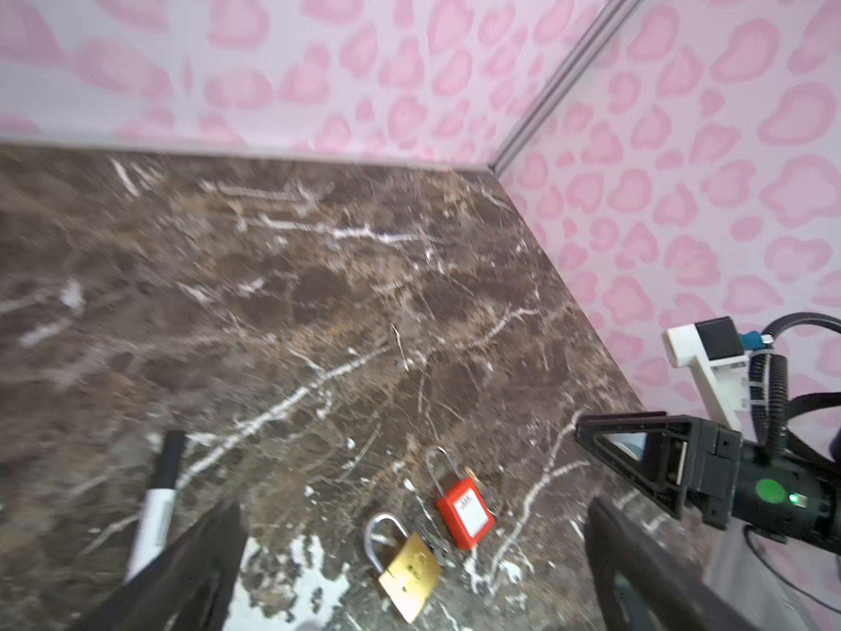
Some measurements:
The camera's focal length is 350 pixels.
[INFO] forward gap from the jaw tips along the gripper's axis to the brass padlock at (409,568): 11.1 centimeters
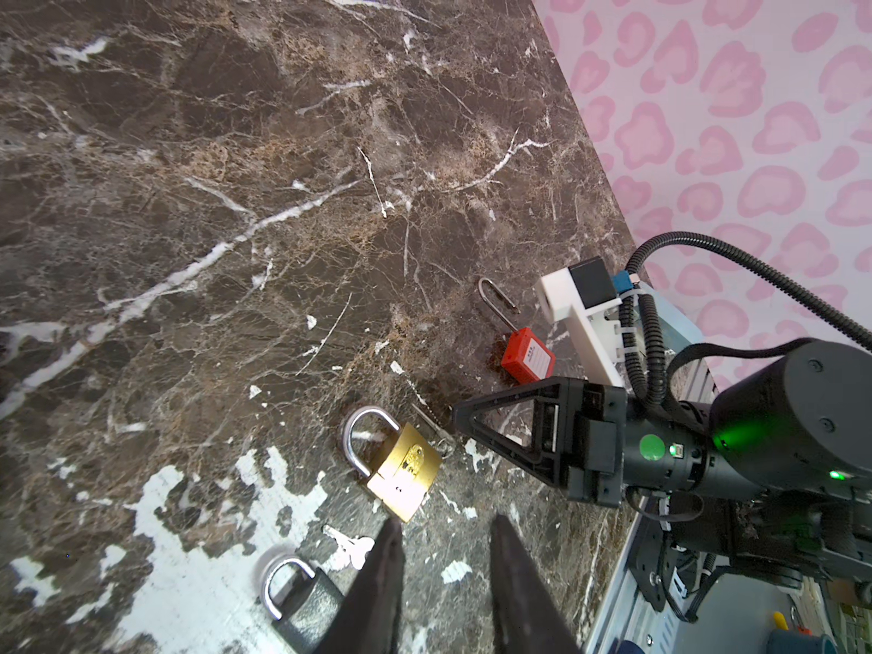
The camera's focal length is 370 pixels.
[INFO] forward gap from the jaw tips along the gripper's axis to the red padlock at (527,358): 22.2 centimeters
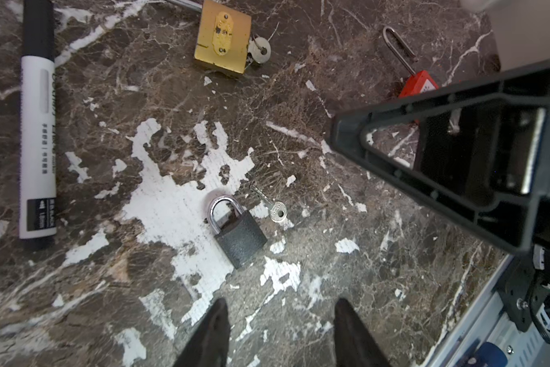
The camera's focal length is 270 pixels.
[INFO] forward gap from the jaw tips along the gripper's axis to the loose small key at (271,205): 12.9 centimeters
